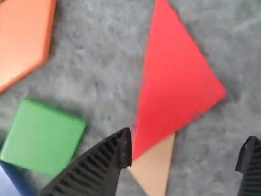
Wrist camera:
Prompt: Say how much deeper pixel (x=237, y=109) sits than pixel (x=60, y=177). I need it in millimeters. A rough figure will do. Write numbers in words.
Response: Fifty-seven millimetres.

Prompt: Find the depth of the tan triangle located at (x=154, y=172). I need it in millimeters. A rough figure will do. Write numbers in words.
Response: One hundred forty-six millimetres.

Prompt: Does pixel (x=39, y=58) fall at a range of less than 200 millimetres from the camera?
Response: Yes.

Prompt: Estimate how far from the lens pixel (x=94, y=49) is. I need it in millimeters. A rough figure will do. Write numbers in words.
Response: One hundred forty-five millimetres.

Prompt: Say the depth of pixel (x=124, y=14). I need it in millimeters. A rough figure will do. Write numbers in words.
Response: One hundred forty-three millimetres.

Prompt: In this picture, how far from the camera is pixel (x=226, y=34) in millimeters? A rough figure will do. Write numbers in words.
Response: One hundred forty-three millimetres.

Prompt: If I'm looking through this camera, how far away is pixel (x=223, y=57) in millimeters? A rough figure will do. Write numbers in words.
Response: One hundred forty-five millimetres.

